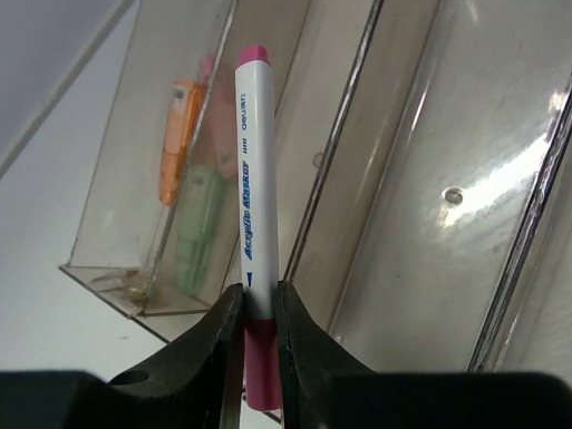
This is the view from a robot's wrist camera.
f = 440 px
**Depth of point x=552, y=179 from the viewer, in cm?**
It's about 19.1 centimetres away.

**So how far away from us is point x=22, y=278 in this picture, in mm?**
Estimated at 428 millimetres.

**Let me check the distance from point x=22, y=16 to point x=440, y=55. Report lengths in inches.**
Somewhere around 13.9 inches.

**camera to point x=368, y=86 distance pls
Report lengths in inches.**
8.0 inches, roughly.

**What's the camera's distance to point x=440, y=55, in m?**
Looks like 0.228 metres.

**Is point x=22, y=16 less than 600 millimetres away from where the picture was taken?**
yes

